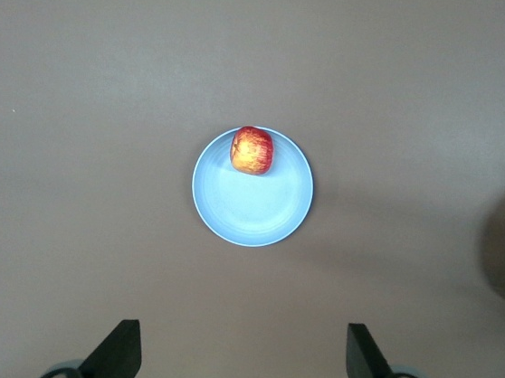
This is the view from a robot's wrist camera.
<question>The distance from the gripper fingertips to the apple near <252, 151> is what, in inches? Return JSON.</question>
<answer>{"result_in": 15.7}</answer>
